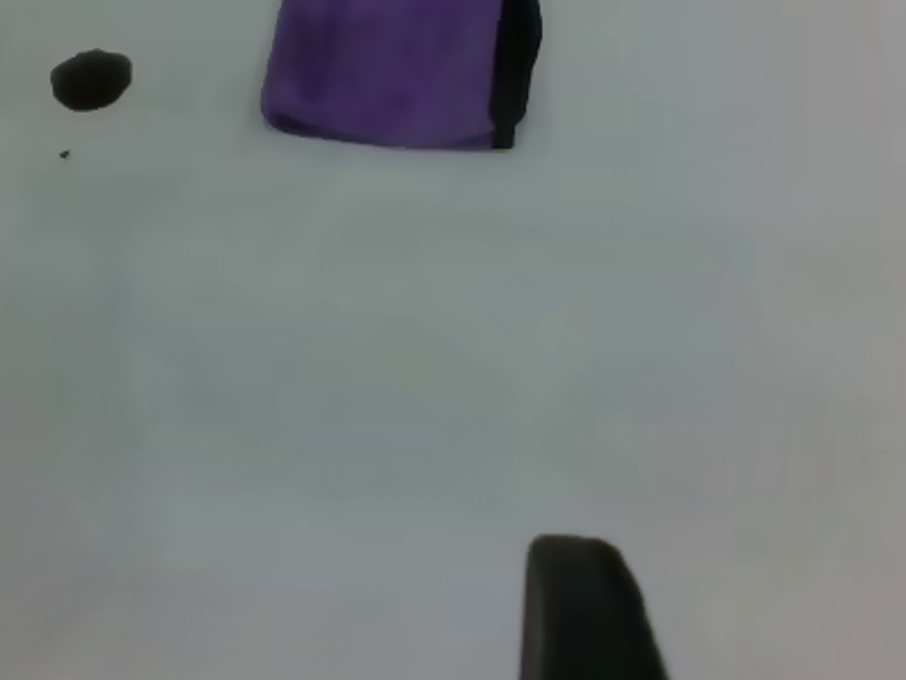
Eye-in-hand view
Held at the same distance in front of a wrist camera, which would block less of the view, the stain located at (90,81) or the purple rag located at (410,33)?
The stain
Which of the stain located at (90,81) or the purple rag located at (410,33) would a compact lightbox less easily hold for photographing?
The purple rag
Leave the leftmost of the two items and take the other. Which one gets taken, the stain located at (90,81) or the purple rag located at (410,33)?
The purple rag
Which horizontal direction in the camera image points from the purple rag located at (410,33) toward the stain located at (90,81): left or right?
Left
